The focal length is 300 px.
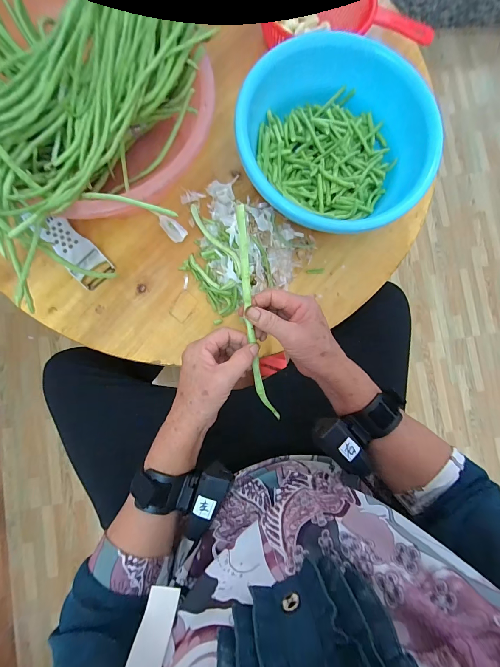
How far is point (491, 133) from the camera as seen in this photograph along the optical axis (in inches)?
41.16

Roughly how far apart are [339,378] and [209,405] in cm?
13.5

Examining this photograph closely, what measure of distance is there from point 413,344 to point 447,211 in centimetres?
47.6

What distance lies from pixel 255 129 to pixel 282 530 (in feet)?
1.717

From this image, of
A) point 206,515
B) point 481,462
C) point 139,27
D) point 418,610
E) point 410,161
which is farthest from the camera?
point 481,462

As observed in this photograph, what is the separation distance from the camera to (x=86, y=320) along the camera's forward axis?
461mm

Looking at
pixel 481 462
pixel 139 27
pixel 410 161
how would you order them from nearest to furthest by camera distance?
pixel 139 27 → pixel 410 161 → pixel 481 462

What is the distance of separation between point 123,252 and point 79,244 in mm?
64

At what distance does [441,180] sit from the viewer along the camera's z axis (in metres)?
1.035

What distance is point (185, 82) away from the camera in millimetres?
404

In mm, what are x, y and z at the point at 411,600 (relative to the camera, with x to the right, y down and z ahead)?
(93, 154, 170)

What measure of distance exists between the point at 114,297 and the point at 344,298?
372mm

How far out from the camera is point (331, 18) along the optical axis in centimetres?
50.2

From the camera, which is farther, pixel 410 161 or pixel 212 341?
pixel 410 161

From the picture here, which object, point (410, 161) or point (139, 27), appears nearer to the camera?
point (139, 27)

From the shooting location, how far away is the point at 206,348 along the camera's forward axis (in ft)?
1.014

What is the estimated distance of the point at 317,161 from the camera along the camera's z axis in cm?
47.7

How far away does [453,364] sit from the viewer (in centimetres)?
98.1

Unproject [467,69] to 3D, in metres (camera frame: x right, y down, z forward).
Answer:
(0.786, -0.953, 1.070)

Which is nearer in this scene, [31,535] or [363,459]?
[363,459]

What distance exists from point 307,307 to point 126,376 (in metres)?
0.362

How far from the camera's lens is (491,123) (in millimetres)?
1052

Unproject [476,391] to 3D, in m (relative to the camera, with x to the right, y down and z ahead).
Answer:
(0.741, 0.189, 0.969)
